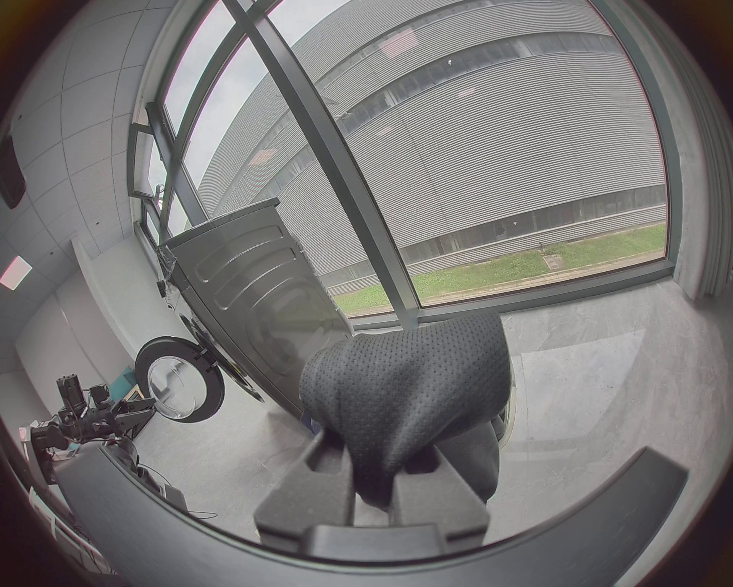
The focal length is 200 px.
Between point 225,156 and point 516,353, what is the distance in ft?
6.489

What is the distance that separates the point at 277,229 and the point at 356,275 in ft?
1.973

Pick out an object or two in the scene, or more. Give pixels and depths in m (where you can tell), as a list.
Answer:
- dark grey garment [404, 382]
- washing machine [252, 299]: 0.500 m
- window [496, 153]

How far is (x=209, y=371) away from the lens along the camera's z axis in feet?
2.348

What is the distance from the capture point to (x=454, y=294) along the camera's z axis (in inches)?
38.49

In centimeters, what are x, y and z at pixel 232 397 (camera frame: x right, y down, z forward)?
(-104.3, 81.2, 124.1)

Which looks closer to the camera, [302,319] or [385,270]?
[302,319]

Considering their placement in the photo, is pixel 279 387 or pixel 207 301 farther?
pixel 279 387

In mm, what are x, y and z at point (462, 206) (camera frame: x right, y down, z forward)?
(398, -358, 733)

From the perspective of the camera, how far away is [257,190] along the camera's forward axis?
1.074 m

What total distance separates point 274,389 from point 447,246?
87.6 centimetres

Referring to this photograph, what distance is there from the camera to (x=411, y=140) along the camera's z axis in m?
0.653

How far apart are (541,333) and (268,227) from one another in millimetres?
1072

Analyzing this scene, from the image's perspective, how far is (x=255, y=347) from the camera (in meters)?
0.482

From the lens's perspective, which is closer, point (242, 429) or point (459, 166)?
point (459, 166)

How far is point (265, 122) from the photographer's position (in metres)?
0.785

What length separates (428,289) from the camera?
102.5 centimetres

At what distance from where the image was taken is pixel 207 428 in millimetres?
1008
